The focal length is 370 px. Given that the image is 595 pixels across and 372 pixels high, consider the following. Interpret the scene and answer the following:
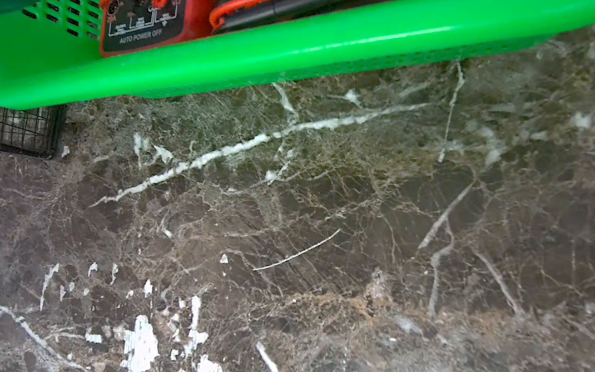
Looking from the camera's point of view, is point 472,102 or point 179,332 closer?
point 472,102

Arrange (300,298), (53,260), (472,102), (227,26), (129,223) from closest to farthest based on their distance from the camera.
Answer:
(227,26) < (472,102) < (300,298) < (129,223) < (53,260)

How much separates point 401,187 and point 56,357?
0.313 meters

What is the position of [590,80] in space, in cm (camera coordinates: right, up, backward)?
(14.6, 4.9, -17.2)

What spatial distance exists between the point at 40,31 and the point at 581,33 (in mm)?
319

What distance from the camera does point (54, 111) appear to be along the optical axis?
0.359 meters

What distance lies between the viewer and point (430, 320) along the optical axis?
193 millimetres

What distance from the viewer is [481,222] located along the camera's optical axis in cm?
18.7

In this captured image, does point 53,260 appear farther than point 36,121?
No

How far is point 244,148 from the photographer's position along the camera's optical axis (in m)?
0.266

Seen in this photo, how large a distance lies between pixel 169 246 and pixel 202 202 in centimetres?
4.1

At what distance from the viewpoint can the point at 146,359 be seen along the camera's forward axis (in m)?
0.285

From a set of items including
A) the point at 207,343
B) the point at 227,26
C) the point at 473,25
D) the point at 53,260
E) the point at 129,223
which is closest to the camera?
the point at 473,25

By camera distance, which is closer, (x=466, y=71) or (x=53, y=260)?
(x=466, y=71)

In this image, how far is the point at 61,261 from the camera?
342mm

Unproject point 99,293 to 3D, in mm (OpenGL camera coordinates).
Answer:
(-154, -81, -316)

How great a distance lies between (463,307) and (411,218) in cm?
5.3

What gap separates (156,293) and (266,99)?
15.5 cm

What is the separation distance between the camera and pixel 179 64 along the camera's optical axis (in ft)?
0.533

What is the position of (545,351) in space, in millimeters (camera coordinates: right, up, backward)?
(122, -76, -165)

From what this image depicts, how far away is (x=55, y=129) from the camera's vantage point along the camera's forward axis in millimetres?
358

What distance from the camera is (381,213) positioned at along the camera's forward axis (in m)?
0.214

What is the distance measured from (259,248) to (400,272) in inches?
3.75
